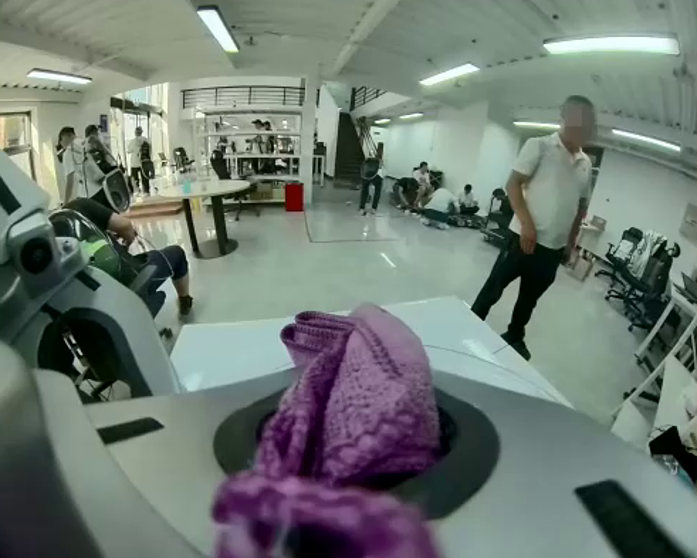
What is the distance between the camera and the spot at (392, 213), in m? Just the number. 4.294
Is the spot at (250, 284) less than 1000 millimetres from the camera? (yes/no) No.
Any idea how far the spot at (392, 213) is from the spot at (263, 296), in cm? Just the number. 334.8
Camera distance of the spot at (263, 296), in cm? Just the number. 183.8
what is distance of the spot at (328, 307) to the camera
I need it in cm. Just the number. 179.2
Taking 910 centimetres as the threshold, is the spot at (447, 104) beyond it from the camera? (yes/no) No.
